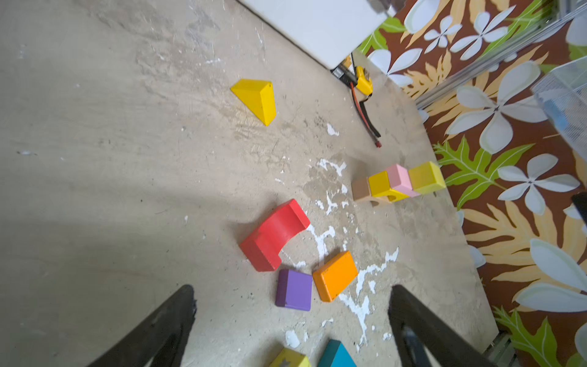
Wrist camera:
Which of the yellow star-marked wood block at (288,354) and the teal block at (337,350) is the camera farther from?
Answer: Farther: the teal block
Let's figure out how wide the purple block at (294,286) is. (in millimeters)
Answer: Close to 33 mm.
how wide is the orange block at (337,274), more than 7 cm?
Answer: no
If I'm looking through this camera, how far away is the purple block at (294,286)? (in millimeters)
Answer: It's about 189 mm away.
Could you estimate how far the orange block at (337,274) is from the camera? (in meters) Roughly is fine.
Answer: It's 0.23 m away.
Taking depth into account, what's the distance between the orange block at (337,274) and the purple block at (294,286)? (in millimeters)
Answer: Around 62 mm, point to point.
